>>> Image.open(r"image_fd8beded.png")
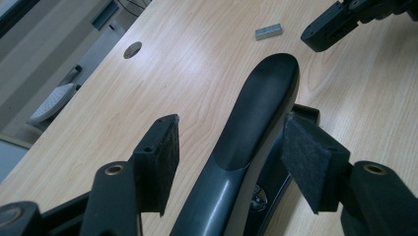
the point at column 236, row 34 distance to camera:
340 millimetres
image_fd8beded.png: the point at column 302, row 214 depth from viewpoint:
182 millimetres
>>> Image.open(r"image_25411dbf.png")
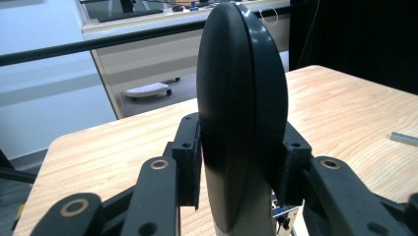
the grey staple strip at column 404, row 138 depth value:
360 millimetres
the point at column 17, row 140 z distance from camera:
1265 millimetres
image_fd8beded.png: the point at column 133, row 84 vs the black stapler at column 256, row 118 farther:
the point at column 133, row 84
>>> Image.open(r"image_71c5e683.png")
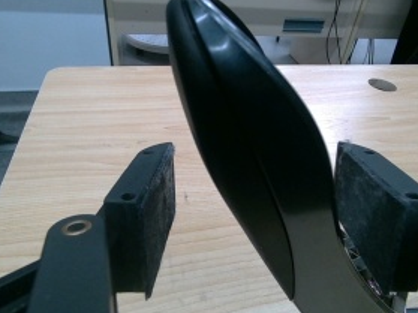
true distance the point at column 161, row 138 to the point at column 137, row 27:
1219 millimetres
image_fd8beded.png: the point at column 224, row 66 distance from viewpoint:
315 millimetres
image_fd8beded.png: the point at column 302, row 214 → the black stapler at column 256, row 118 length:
106 millimetres
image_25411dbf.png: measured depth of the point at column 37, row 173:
1271 millimetres
